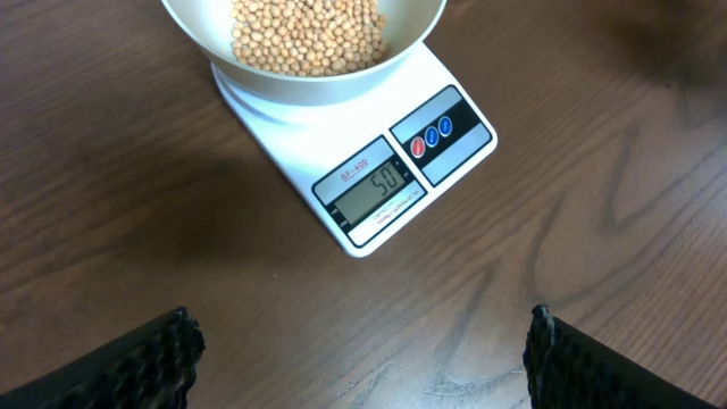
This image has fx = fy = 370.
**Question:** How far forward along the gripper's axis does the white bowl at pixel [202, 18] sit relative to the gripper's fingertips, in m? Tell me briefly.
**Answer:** Still 0.194 m.

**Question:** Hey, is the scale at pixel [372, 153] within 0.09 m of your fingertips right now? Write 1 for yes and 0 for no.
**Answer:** 0

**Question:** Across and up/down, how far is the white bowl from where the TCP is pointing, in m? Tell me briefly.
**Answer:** I'd say 0.106 m to the left and 0.076 m up.

